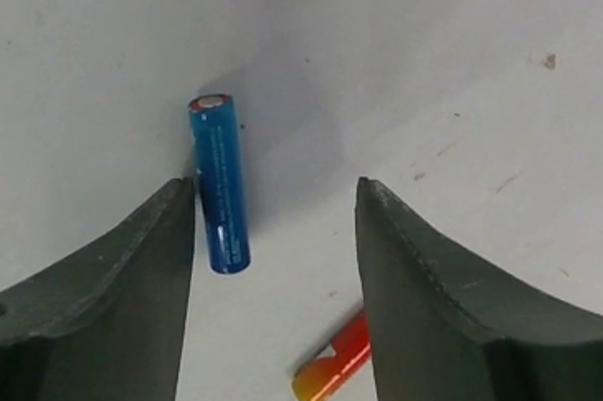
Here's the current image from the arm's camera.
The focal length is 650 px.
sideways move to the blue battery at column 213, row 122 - left 1.3 cm
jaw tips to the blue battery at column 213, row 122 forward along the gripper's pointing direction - 0.7 cm
